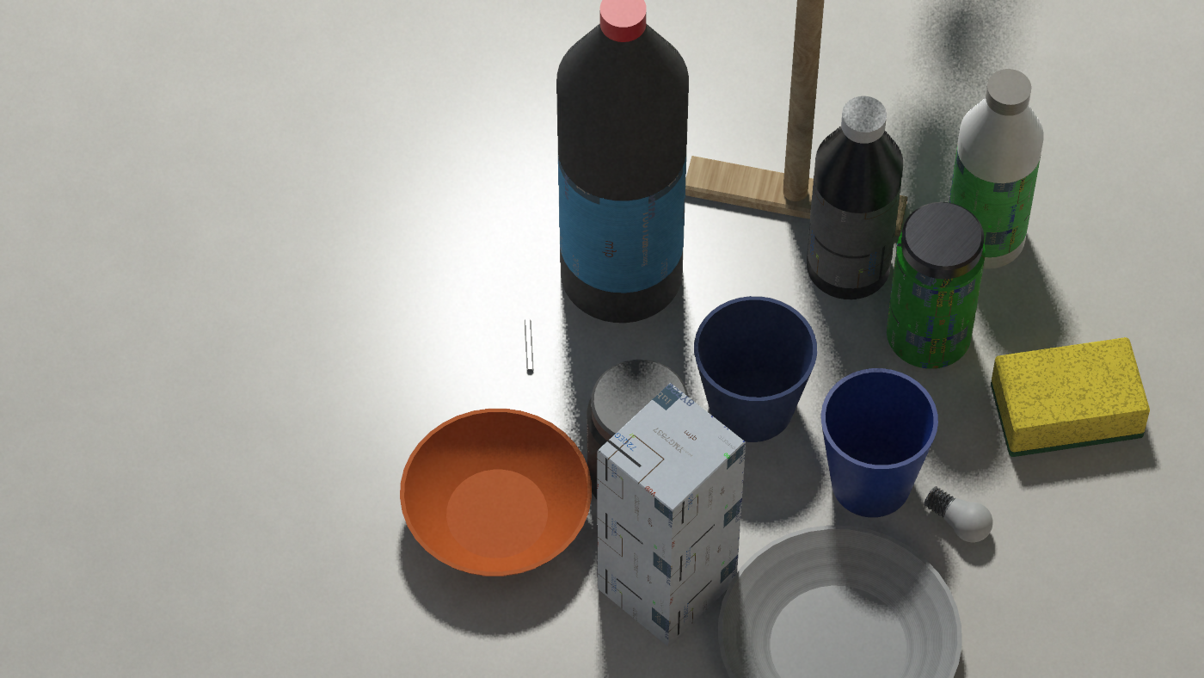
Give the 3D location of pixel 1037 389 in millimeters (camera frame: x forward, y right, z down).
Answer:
(2461, 301, 35)

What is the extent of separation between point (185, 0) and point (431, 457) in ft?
1.50

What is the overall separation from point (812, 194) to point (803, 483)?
0.20m

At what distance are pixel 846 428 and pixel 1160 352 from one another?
0.24m

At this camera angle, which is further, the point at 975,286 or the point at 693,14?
the point at 693,14

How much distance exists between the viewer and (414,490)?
2434 mm

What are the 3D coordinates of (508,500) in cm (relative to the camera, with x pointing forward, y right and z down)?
(245.3, -6.4, 11.1)

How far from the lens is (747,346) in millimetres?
2488

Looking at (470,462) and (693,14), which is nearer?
(470,462)

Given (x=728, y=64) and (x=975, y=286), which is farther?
(x=728, y=64)

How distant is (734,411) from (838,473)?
86 mm

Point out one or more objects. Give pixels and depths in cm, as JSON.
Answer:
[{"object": "bottle", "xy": [999, 164], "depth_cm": 244.8}, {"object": "jar", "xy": [936, 285], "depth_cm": 241.6}]

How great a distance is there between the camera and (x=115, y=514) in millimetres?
2452

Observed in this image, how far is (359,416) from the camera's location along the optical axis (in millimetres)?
2493

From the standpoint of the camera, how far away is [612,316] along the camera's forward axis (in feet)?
8.29

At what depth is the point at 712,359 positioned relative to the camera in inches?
97.40

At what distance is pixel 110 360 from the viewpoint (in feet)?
8.26

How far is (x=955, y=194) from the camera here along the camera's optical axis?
251.2 centimetres
